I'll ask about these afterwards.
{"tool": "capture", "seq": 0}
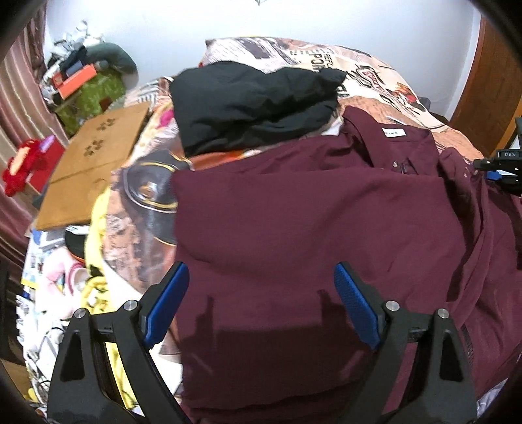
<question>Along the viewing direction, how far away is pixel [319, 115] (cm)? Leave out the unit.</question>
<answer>26.1</answer>
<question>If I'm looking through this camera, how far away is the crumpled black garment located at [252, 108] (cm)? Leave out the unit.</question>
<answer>23.3</answer>
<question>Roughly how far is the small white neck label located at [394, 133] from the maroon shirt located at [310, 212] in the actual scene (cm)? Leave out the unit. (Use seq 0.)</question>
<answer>22.0</answer>
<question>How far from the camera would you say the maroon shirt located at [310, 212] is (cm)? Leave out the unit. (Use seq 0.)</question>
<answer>18.5</answer>
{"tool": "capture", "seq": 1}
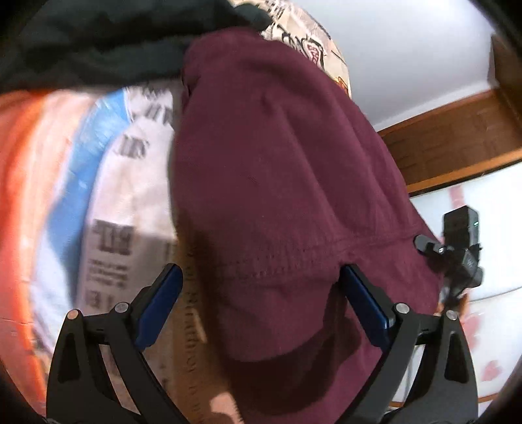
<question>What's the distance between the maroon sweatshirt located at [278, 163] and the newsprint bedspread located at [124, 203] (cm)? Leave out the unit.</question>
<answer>9.5</answer>
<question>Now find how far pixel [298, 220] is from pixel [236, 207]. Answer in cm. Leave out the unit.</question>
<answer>3.1</answer>
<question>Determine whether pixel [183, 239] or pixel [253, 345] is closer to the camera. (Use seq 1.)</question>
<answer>pixel [253, 345]</answer>
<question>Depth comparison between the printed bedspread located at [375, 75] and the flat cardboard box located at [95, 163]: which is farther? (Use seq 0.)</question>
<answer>printed bedspread</answer>
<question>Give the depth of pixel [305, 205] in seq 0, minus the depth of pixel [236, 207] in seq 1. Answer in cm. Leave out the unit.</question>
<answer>9.1</answer>
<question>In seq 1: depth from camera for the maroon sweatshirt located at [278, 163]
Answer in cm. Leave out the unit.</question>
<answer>10.1</answer>
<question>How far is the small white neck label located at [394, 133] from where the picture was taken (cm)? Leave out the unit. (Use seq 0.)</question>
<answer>25.2</answer>
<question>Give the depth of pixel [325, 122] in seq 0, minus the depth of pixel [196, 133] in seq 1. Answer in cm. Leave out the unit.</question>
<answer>15.8</answer>
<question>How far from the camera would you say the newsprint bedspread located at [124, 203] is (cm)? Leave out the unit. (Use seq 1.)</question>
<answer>10.3</answer>
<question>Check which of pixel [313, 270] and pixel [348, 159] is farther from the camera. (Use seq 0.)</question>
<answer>pixel [348, 159]</answer>
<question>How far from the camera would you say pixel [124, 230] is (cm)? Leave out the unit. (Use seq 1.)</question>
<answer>10.1</answer>
